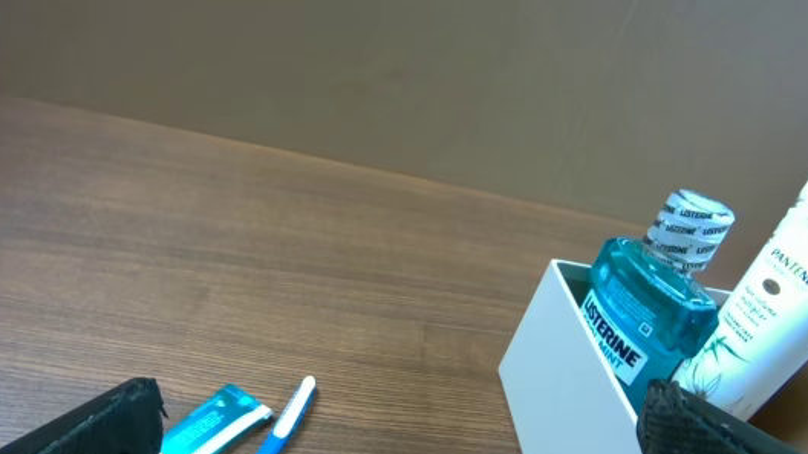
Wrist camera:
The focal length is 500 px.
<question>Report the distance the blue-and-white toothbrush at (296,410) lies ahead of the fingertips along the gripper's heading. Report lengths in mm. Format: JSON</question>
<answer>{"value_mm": 134}</answer>
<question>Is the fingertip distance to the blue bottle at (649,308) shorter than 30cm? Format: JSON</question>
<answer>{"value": true}</answer>
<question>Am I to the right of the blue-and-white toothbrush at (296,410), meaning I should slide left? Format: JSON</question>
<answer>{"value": true}</answer>
